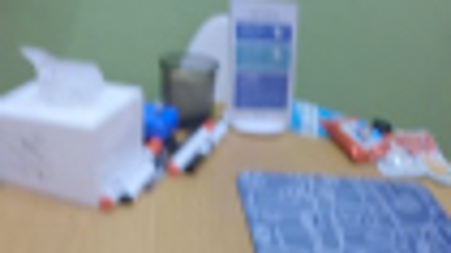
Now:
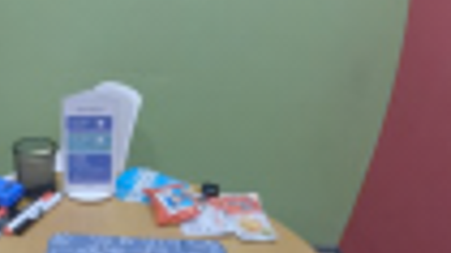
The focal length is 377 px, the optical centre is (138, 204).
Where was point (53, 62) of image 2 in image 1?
out of view
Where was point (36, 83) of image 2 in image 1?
[131, 23]
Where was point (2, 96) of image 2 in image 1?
[91, 40]
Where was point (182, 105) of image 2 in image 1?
hidden
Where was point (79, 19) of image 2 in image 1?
out of view
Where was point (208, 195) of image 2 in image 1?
[383, 131]
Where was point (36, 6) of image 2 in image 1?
out of view
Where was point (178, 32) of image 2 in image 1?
out of view
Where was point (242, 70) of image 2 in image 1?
[353, 12]
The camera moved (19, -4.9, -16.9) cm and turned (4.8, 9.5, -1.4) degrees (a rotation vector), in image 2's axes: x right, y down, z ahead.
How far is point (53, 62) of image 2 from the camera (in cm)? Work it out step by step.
Same point in image 1: out of view, so can't triangulate
Depth ≈ 135.2 cm
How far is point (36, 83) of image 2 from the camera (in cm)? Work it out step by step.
Same point in image 1: (131, 23)
Lens distortion: too large to triangulate
Depth ≈ 139.2 cm
